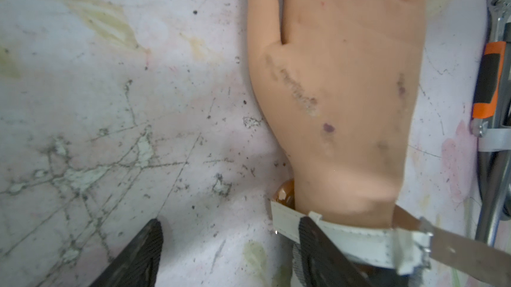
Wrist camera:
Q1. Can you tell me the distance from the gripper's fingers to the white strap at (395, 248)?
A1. 7.0 centimetres.

